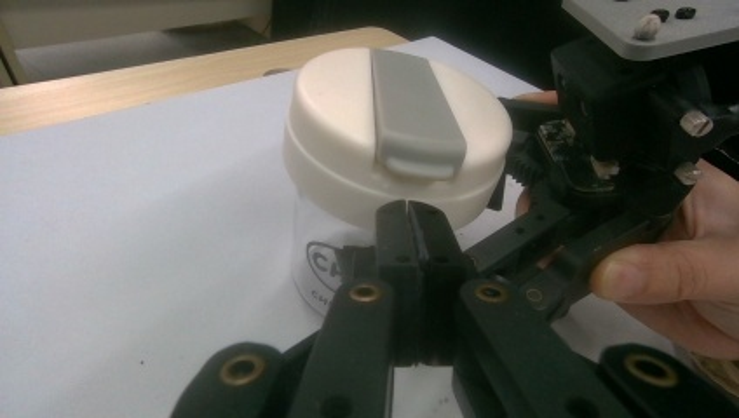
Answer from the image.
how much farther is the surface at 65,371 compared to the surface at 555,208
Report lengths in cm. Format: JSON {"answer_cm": 2.1}
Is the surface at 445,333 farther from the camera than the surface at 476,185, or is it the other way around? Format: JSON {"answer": "surface at 476,185"}
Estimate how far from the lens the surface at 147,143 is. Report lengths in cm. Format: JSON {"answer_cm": 26.4}
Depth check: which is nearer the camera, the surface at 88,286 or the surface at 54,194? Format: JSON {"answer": "surface at 88,286"}
